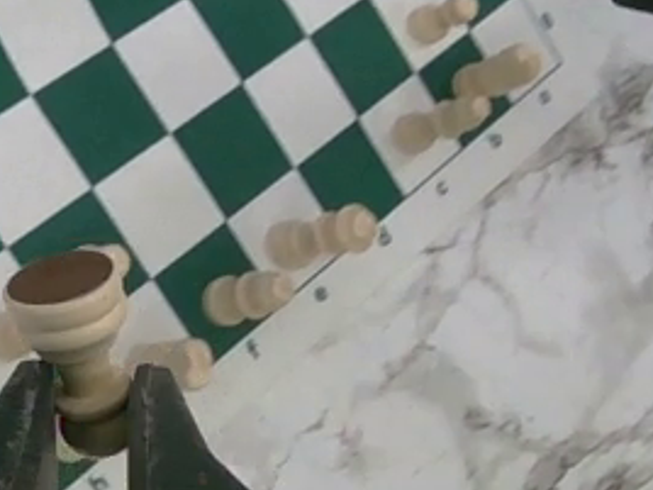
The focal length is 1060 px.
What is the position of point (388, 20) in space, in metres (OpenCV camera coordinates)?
(0.023, -0.090, 0.433)

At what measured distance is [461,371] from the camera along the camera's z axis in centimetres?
43.0

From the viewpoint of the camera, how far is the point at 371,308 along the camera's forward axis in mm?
409

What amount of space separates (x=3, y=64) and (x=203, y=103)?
0.07m

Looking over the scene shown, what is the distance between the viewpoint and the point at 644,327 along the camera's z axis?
1.616ft

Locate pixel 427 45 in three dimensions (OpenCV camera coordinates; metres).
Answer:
(0.039, -0.081, 0.443)

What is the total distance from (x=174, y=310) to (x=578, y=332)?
19.2 centimetres

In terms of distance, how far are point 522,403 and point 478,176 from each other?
94 millimetres

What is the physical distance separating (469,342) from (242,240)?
109 millimetres

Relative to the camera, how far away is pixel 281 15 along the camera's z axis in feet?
1.33

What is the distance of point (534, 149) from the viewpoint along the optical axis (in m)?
0.47

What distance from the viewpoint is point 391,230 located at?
0.42 metres

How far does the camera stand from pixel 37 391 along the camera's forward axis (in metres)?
0.12

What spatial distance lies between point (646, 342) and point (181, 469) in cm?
42.0

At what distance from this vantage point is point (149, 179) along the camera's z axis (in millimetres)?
362

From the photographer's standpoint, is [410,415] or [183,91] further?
[410,415]

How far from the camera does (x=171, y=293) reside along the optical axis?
361mm

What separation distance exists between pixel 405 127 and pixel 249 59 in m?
0.07

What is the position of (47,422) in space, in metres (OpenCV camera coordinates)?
(-0.032, 0.021, 0.119)
